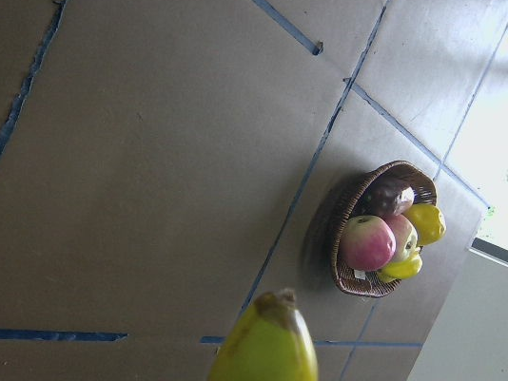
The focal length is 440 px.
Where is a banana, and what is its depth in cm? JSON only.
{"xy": [267, 347], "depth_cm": 13.1}
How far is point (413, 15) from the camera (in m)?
0.65
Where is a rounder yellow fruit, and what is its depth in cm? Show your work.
Position in the image: (426, 217)
Edge pixels: (417, 203), (436, 240)
Apparent size = √((436 − 417)² + (240 − 203)²) = 42 px
Actual size ≈ 7.4 cm
Depth = focal length × actual size / apparent size = 440 × 7.4 / 42 = 77.5 cm
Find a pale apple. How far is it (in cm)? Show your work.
Position in the image: (367, 243)
Edge pixels: (341, 239), (395, 247)
Apparent size = √((395 − 341)² + (247 − 239)²) = 55 px
Actual size ≈ 7.6 cm
Depth = focal length × actual size / apparent size = 440 × 7.6 / 55 = 60.8 cm
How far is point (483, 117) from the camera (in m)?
0.94
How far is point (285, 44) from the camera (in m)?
0.51
